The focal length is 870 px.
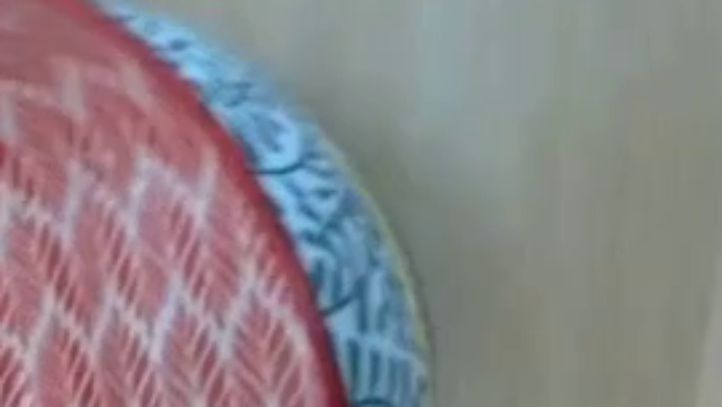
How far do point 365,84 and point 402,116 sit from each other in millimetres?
12

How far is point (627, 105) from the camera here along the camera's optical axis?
0.195 m

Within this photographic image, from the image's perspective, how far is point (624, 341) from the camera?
0.192 metres

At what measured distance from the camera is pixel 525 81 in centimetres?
20.0

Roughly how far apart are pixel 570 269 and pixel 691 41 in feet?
0.172

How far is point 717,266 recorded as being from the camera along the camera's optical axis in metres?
0.194

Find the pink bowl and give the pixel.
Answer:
(30,325)

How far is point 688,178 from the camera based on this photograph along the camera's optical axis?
192 millimetres

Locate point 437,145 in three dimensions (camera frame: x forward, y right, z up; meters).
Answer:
(0.203, 0.017, 0.013)

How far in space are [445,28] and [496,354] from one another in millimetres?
74

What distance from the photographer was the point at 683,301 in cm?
19.1

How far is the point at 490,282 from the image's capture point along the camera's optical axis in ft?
0.652

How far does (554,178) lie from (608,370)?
0.142ft

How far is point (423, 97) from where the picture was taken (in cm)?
20.5

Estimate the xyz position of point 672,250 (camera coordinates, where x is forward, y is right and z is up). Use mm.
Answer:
(192, 65, -10)

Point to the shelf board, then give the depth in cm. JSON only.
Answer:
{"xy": [562, 84], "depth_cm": 19.8}
